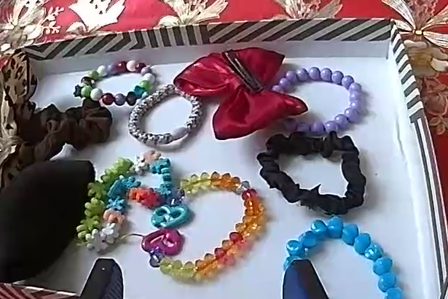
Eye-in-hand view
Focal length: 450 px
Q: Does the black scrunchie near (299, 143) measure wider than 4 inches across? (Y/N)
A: N
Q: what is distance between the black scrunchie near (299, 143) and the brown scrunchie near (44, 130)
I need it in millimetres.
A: Around 191 millimetres
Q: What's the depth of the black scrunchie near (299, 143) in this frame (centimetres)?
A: Around 28.0 centimetres
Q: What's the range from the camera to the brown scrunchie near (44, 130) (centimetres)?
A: Around 33.4 centimetres
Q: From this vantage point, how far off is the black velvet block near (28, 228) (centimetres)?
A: Around 23.7 centimetres
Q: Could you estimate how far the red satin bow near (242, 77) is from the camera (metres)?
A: Around 0.306 metres
